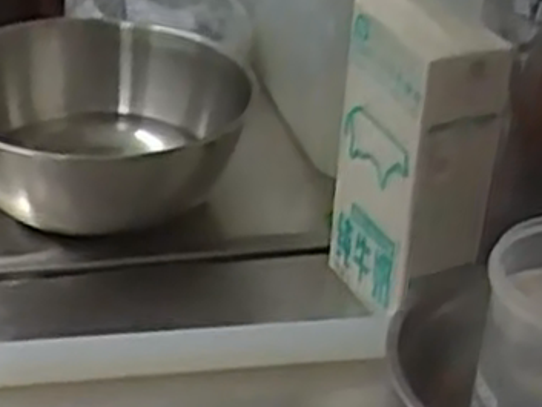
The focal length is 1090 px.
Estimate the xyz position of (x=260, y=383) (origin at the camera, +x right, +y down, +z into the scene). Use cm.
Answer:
(-0.7, 11.0, 66.7)

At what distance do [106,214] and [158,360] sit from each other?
0.14 metres

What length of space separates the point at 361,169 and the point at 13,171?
22.5cm

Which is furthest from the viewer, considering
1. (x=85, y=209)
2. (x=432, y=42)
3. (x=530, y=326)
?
(x=85, y=209)

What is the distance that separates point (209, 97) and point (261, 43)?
0.14 meters

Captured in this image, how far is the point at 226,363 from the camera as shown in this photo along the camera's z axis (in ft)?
2.19

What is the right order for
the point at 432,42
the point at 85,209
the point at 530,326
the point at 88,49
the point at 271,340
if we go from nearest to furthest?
the point at 530,326
the point at 432,42
the point at 271,340
the point at 85,209
the point at 88,49

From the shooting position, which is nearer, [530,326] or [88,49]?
[530,326]

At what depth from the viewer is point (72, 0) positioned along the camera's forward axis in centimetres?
96.6

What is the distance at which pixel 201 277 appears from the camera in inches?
30.20

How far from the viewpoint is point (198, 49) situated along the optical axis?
85.7cm

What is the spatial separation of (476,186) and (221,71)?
0.26 meters

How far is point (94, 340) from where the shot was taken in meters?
0.65

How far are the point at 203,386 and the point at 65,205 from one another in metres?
0.17

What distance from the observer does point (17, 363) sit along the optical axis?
2.114 ft

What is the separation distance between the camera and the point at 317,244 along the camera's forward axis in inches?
30.80

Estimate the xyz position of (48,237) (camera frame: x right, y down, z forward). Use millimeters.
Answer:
(-155, 24, 773)

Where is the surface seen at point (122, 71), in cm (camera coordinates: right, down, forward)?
(-11.8, -10.5, 88.6)

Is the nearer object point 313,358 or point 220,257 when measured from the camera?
point 313,358

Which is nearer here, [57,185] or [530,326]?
[530,326]

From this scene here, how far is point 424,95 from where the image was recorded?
60.4 centimetres

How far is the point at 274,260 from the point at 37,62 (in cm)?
25.1

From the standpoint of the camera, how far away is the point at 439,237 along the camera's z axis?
671 millimetres
